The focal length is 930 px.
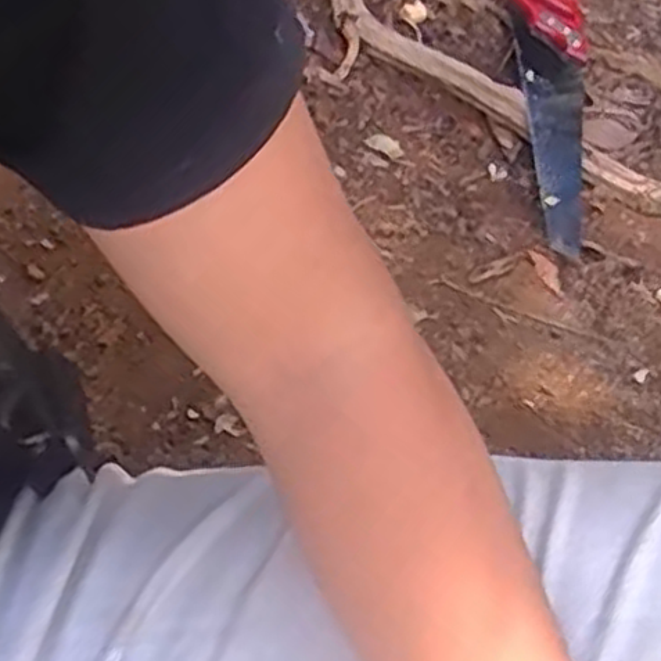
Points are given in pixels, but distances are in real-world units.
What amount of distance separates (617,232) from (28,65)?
2.266ft

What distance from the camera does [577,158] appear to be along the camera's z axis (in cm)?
87.2

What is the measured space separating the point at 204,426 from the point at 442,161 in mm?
388

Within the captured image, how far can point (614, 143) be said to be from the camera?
906 millimetres

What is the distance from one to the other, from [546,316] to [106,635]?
1.560ft

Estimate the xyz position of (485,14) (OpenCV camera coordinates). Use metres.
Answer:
(0.180, -0.362, 1.028)

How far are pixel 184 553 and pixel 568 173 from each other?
24.60 inches

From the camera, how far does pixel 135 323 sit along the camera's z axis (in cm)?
68.3

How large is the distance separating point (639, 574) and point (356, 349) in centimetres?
15.1

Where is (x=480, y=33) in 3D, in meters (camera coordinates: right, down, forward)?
(0.170, -0.334, 1.011)

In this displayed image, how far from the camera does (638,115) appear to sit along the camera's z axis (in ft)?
3.082

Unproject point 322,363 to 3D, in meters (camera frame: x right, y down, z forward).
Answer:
(-0.001, 0.010, 0.297)

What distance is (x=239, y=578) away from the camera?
36.3cm

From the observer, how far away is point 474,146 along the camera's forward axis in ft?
2.893

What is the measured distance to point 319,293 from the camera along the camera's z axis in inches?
11.53

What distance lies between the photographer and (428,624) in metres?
0.308

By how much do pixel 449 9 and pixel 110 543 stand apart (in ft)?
2.659

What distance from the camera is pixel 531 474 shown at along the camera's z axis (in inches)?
15.48
